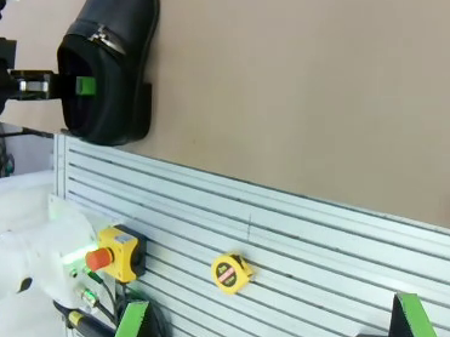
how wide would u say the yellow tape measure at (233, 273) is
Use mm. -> 58 mm
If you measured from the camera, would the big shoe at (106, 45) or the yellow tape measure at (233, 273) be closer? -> the big shoe
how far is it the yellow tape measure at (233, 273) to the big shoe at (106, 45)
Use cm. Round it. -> 37 cm
